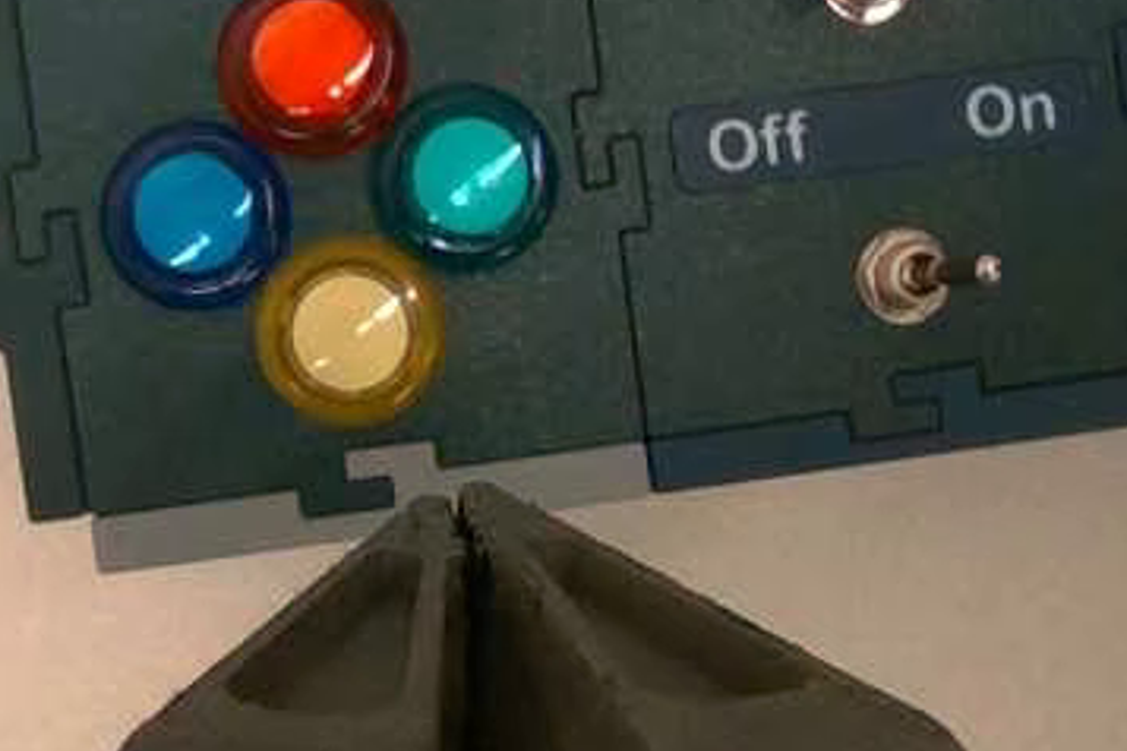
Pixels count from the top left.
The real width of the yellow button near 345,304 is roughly 1.3 in.
